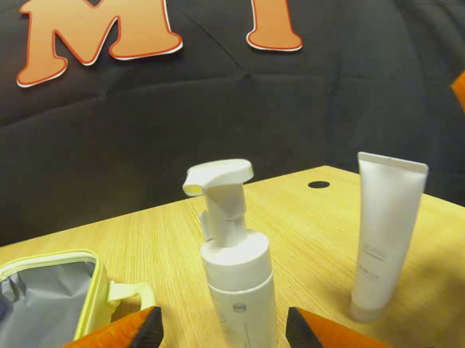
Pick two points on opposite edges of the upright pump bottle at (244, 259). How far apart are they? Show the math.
Real size ~ 3.7 cm
Opposite edges: (204, 268), (269, 254)
Size in pixels = sqrt((269 - 204)**2 + (268 - 254)**2) = 66 px
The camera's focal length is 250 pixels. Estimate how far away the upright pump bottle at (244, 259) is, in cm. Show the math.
Depth = focal length * real size / size in pixels = 250 * 3.7 / 66 = 14.0 cm
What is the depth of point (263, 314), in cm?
15.3
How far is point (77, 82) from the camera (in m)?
0.411
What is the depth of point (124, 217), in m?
0.596
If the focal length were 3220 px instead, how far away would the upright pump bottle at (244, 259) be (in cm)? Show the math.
Depth = focal length * real size / size in pixels = 3220 * 3.7 / 66 = 180.5 cm
